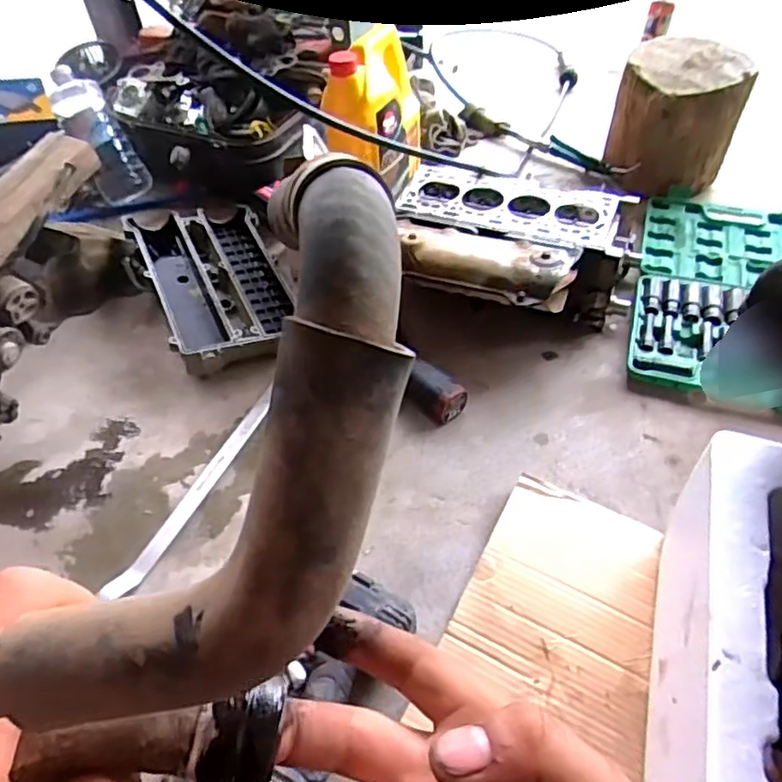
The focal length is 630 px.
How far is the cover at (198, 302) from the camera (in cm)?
105.4
